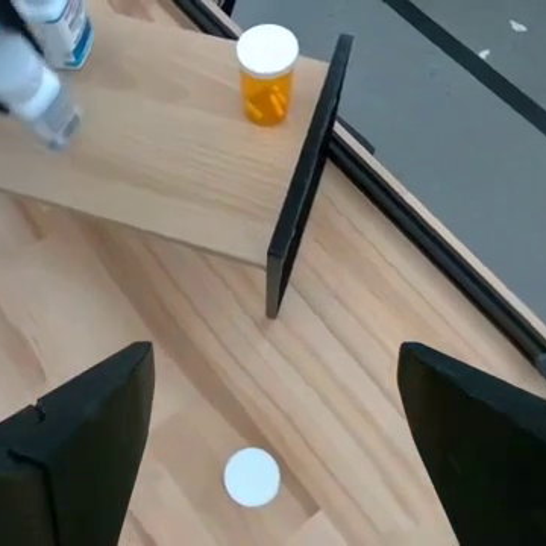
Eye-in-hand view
Input: What is the distance that the fingertips are from the orange medicine bottle at (267, 47)?
Output: 0.302 metres from the fingertips.
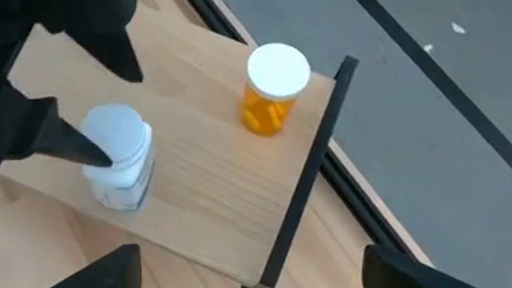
Input: What is the distance that the fingertips are from the orange medicine bottle at (278, 66)?
Output: 0.232 metres from the fingertips.
